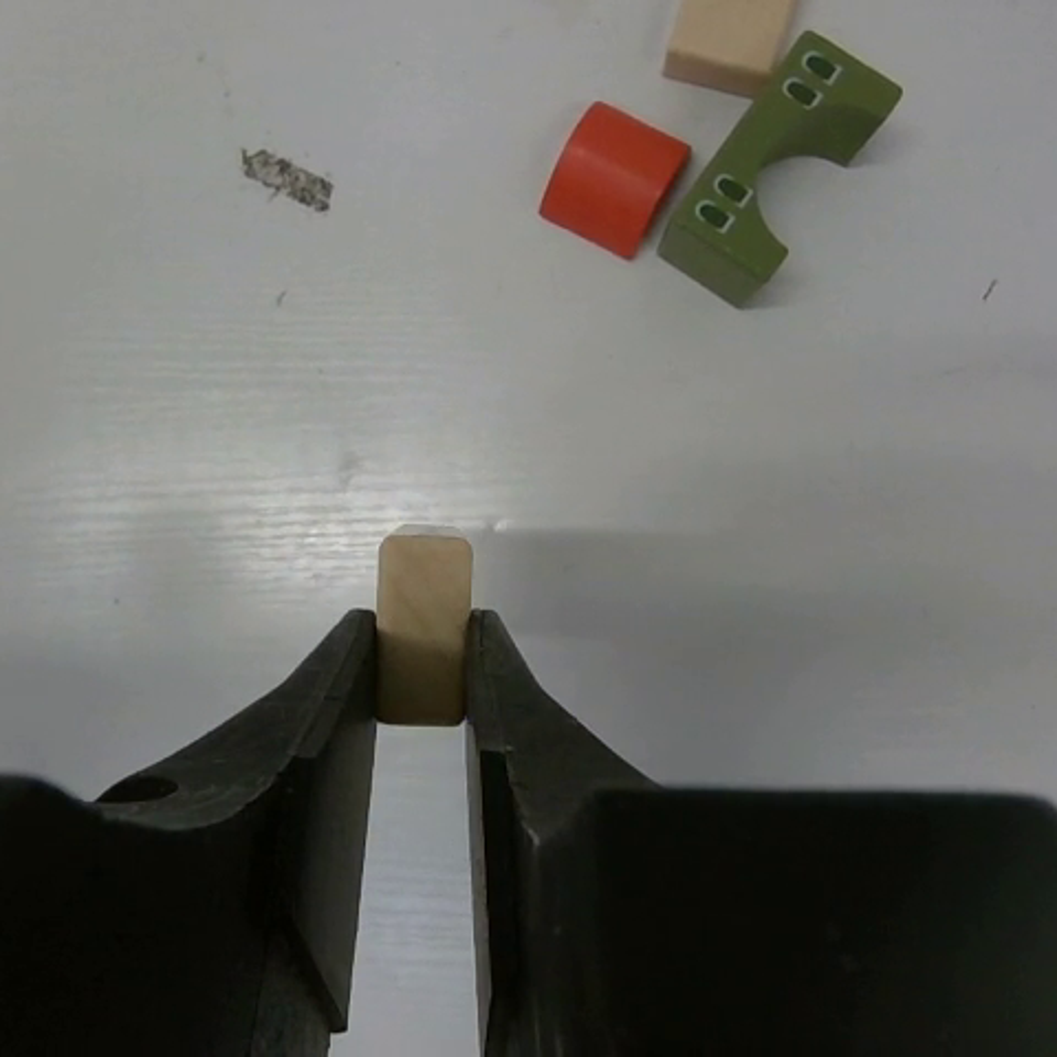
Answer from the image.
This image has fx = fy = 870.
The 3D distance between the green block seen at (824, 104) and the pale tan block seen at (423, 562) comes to 16.9 cm.
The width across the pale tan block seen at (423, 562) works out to 1.4 cm.
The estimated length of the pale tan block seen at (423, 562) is 3.1 cm.
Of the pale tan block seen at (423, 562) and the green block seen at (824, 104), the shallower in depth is the pale tan block.
